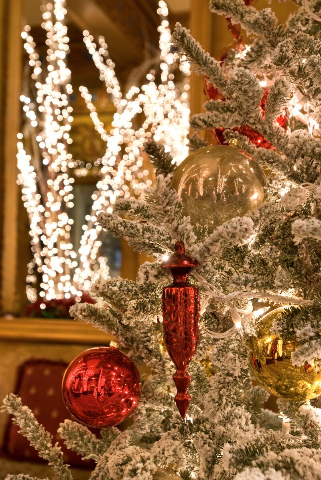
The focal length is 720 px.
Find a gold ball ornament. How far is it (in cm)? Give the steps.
Pixel: (218, 184)
Edge pixels: (179, 194), (264, 173)
Size in the image = √((264 - 179)² + (194 - 173)²) = 88 px
Real size ≈ 9.4 cm
Depth = focal length · real size / size in the image = 720 · 9.4 / 88 = 76.9 cm
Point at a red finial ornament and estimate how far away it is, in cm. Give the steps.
Pixel: (180, 320)
Edge pixels: (180, 241), (181, 417)
Size in the image = √((181 - 180)² + (417 - 241)²) = 176 px
Real size ≈ 17.9 cm
Depth = focal length · real size / size in the image = 720 · 17.9 / 176 = 73.2 cm
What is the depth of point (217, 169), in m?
0.77
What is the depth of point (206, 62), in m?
0.81
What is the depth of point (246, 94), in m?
0.75
